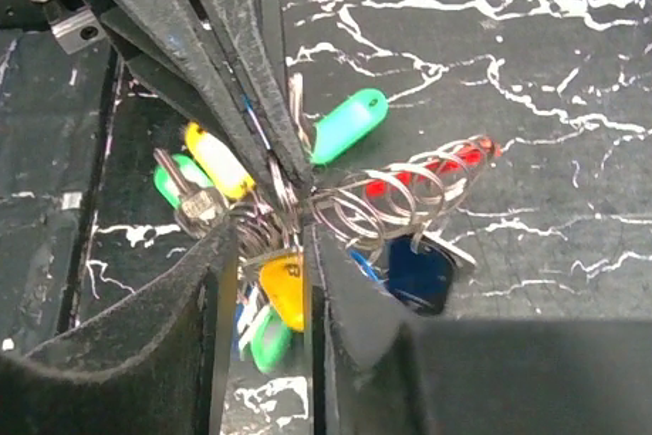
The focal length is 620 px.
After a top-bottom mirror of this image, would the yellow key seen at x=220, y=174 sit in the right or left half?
left
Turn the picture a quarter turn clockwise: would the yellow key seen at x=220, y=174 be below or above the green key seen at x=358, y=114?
above
